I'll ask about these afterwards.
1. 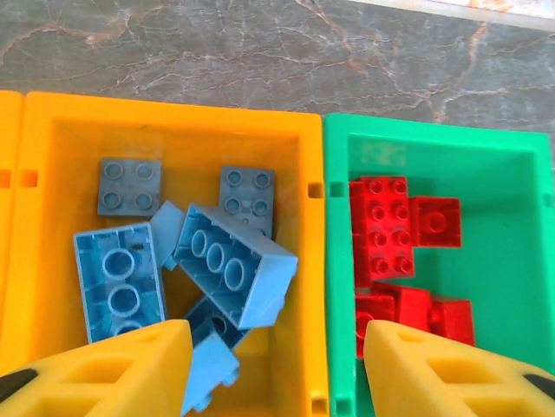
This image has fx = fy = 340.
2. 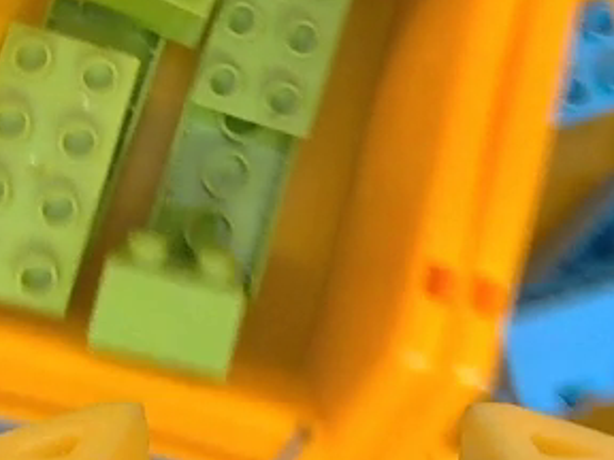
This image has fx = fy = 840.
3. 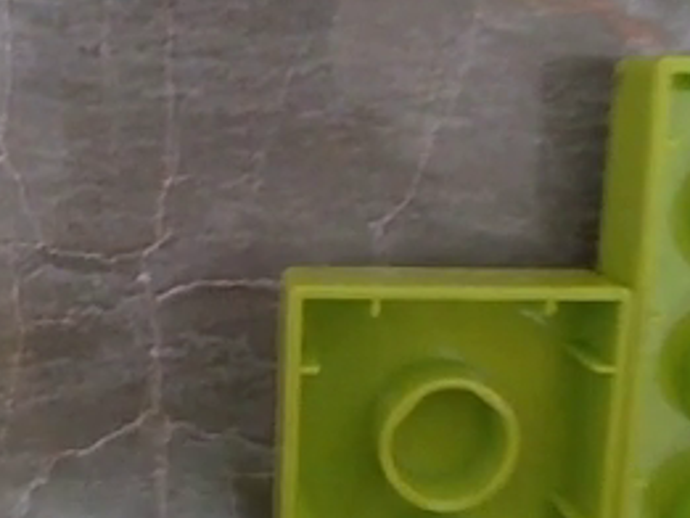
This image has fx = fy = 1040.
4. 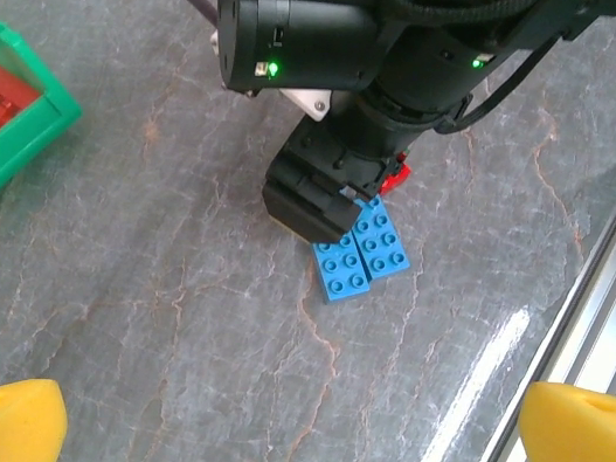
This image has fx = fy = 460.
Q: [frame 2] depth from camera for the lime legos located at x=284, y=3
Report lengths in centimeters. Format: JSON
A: {"estimate_cm": 20.6}
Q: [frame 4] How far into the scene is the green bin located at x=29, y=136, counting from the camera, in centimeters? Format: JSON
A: {"estimate_cm": 33.5}
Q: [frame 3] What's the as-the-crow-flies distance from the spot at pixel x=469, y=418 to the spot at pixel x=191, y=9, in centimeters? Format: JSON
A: {"estimate_cm": 4.9}
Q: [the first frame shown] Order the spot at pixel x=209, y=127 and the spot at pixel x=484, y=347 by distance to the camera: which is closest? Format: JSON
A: {"estimate": "spot at pixel x=209, y=127"}
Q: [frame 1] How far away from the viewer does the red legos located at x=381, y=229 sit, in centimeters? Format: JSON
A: {"estimate_cm": 20.8}
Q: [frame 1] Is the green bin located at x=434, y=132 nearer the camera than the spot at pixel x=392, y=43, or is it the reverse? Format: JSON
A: {"estimate": "green bin located at x=434, y=132"}
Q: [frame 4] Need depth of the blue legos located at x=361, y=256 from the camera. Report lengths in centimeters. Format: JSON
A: {"estimate_cm": 35.2}
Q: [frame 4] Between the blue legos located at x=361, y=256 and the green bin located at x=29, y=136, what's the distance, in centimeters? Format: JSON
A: {"estimate_cm": 26.7}
